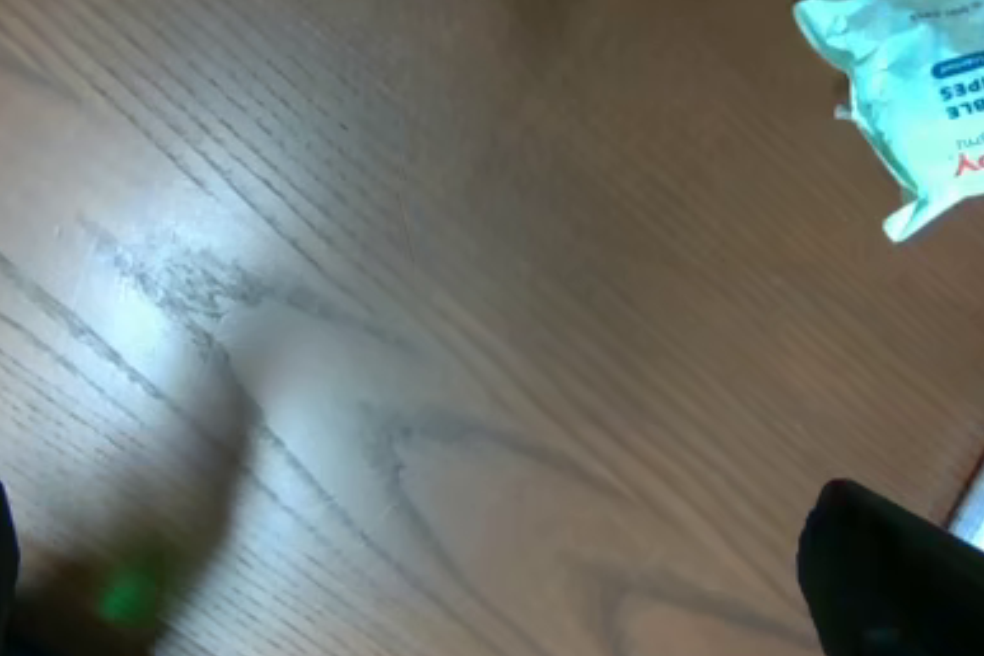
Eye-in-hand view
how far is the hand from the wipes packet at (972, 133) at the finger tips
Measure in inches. 8.9
